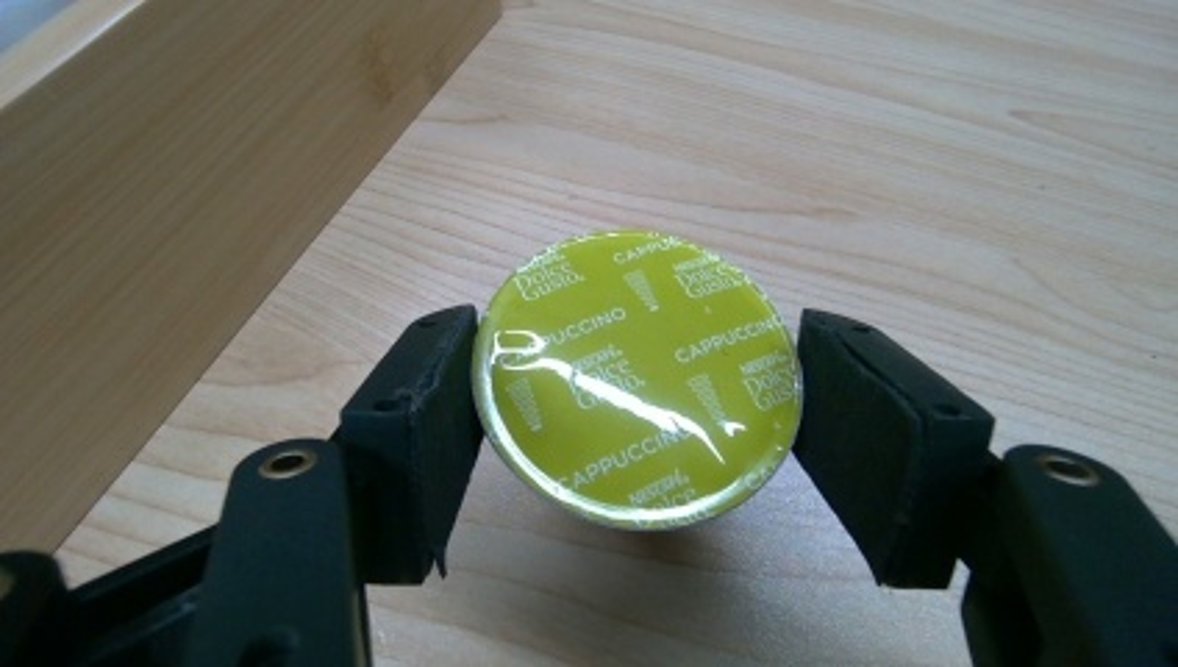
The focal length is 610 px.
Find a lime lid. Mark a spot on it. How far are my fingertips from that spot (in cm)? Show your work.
Where the fingertips would meet: at (635, 368), depth ≈ 11.2 cm
Lime lid: at (634, 371), depth ≈ 8.3 cm
Ahead = object depth - fingertip depth = 8.3 - 11.2 = -2.9 cm
Right of the fingertips ≈ -0.2 cm
Down from the fingertips ≈ -0.1 cm
Straight-line distance = √(ahead² + right² + down²) = √((-2.9)² + (-0.2)² + (-0.1)²) = 2.9 cm
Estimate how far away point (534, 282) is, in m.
0.090
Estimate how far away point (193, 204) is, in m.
0.138
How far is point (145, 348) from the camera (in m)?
0.139
